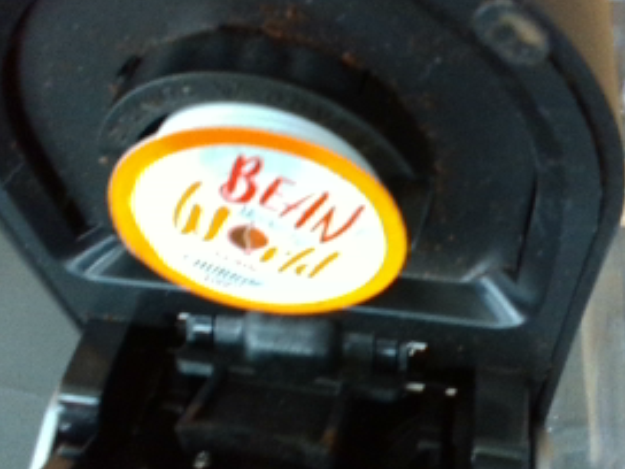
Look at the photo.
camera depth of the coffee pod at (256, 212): 116 mm
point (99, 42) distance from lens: 115 mm
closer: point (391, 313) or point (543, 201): point (543, 201)
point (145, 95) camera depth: 110 mm
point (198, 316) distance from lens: 165 mm
